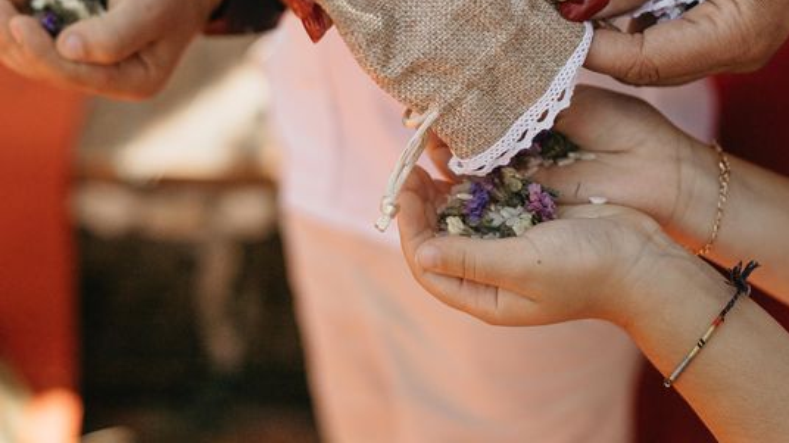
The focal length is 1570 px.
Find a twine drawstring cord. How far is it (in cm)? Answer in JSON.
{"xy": [405, 164], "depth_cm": 58.3}
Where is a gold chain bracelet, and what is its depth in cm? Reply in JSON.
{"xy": [720, 200], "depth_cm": 66.5}
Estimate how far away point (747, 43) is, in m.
0.598
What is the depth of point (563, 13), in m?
0.596
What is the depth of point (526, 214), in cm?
59.4
